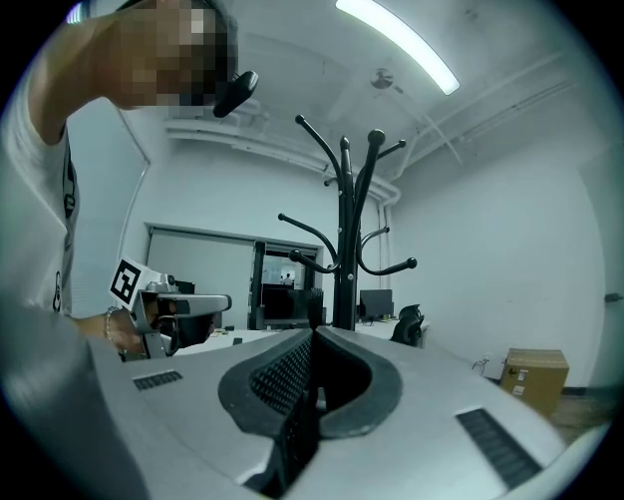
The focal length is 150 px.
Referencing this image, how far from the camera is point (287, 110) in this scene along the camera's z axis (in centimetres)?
165.7

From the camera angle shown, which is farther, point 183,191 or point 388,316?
point 388,316

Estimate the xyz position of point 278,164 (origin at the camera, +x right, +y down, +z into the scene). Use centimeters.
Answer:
(-48.3, -123.3, 196.3)

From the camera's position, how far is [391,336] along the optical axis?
4.637 ft

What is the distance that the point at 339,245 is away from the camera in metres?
0.322

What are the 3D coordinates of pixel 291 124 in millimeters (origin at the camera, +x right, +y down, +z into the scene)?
(-314, -1892, 1862)

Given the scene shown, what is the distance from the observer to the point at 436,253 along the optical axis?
1.855 metres

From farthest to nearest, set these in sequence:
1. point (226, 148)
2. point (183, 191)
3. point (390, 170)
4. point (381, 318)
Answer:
point (390, 170) → point (381, 318) → point (226, 148) → point (183, 191)

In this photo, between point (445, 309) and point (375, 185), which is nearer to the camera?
point (445, 309)

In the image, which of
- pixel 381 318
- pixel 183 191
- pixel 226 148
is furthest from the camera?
pixel 381 318

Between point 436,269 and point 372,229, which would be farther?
point 372,229

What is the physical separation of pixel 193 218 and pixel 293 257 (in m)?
1.854

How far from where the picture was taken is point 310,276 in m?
2.201

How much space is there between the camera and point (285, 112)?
1.682 metres

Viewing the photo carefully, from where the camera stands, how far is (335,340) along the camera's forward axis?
8.5cm

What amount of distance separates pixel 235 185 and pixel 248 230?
0.618 meters

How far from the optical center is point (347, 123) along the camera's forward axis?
1900mm

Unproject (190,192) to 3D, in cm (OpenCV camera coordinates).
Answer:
(-147.3, -69.7, 147.4)

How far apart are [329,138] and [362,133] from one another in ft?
1.845

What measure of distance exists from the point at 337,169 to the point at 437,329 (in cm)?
255.1

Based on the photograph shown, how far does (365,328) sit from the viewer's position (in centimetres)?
175.3

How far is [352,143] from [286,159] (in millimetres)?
1345

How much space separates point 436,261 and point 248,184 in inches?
112.12
